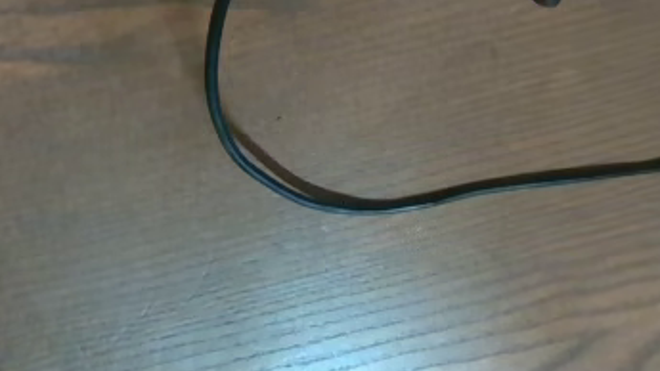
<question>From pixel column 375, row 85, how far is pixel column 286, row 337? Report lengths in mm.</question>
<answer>118</answer>
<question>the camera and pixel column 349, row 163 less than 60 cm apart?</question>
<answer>yes</answer>
